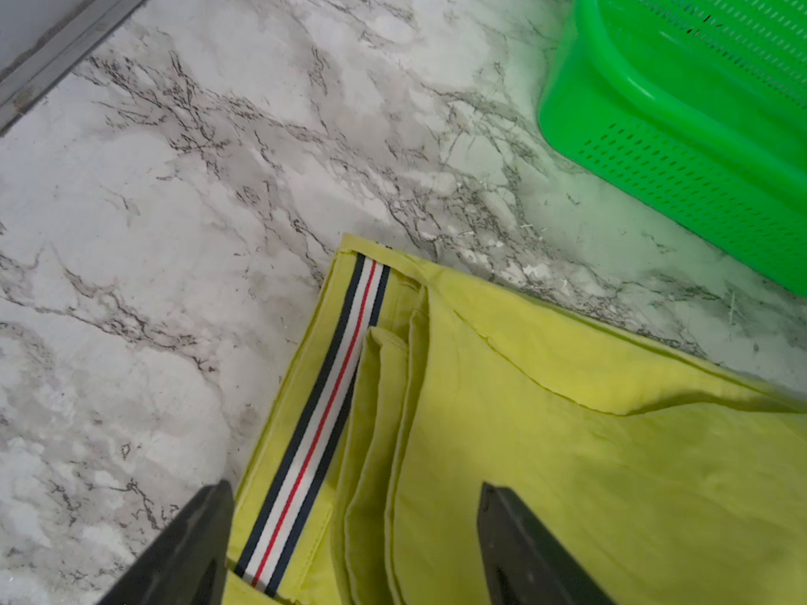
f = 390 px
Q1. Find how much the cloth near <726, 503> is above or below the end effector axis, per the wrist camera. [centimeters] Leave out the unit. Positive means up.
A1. -11.0

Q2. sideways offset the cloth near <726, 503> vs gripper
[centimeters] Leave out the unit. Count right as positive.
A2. 20.3

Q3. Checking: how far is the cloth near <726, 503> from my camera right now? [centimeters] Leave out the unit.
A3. 21.3

